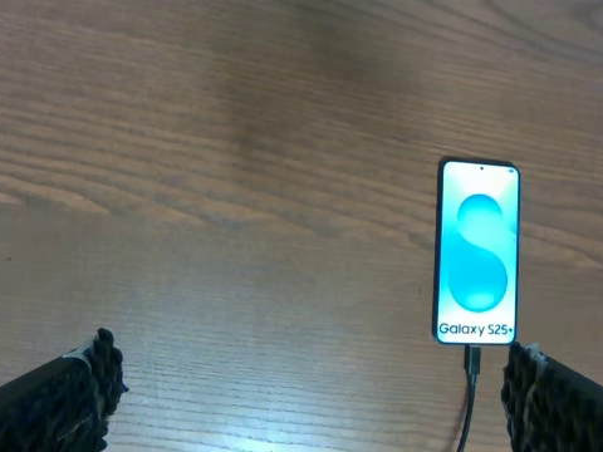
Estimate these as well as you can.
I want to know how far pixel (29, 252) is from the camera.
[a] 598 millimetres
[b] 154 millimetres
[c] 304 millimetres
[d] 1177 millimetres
[c]
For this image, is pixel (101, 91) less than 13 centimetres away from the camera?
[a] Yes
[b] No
[b]
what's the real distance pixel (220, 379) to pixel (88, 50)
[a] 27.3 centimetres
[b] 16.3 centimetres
[a]
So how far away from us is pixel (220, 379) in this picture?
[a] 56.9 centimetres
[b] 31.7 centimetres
[b]
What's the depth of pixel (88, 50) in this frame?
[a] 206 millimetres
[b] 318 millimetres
[b]
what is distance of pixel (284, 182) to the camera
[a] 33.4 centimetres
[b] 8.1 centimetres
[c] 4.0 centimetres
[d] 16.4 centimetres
[a]
